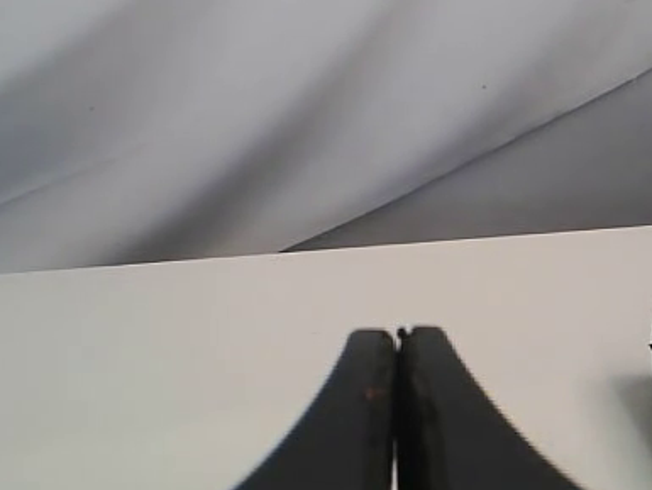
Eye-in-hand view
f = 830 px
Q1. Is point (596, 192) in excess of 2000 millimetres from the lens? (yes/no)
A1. no

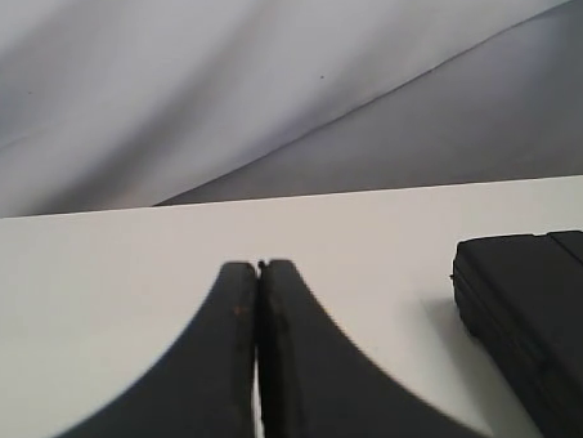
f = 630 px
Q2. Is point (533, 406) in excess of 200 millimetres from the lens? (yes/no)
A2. yes

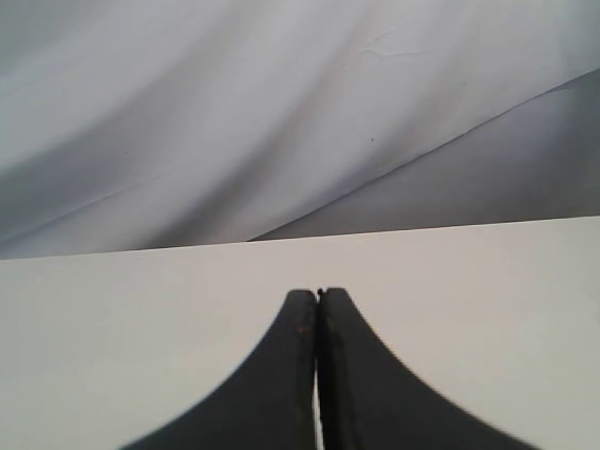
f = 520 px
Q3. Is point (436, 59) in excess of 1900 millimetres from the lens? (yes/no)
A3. no

